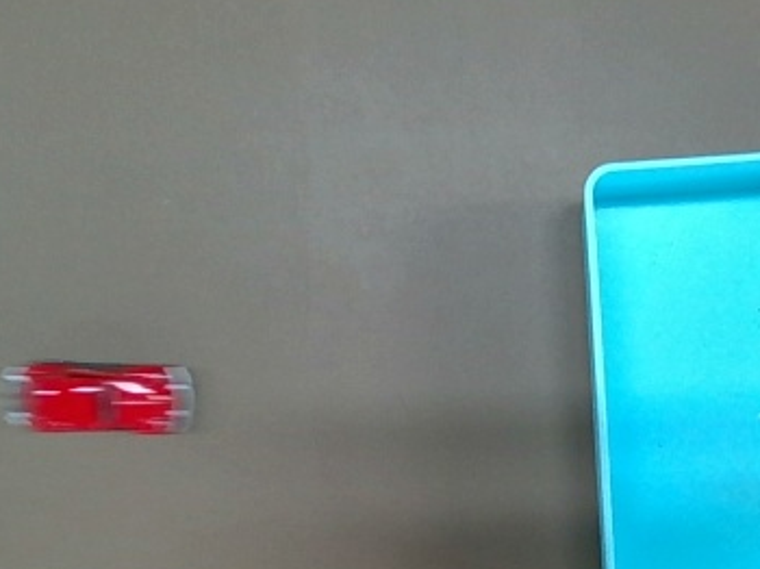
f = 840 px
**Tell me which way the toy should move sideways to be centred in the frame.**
right

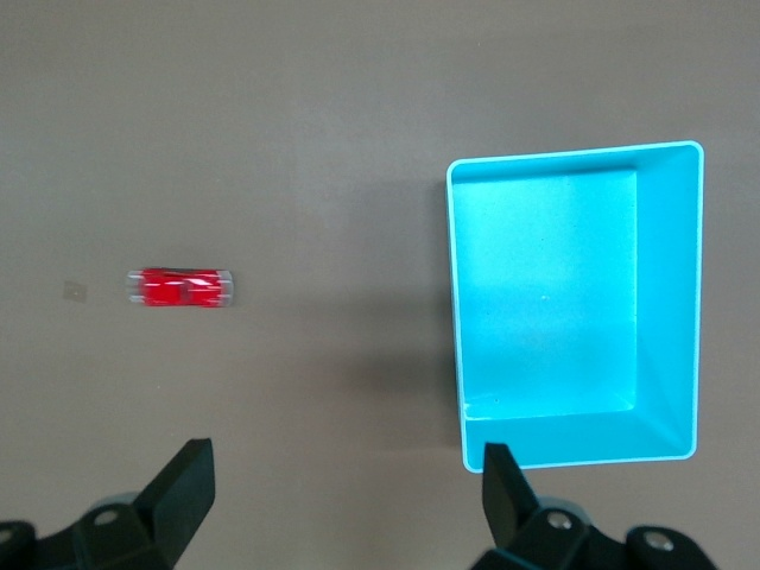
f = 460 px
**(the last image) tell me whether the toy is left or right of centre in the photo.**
left

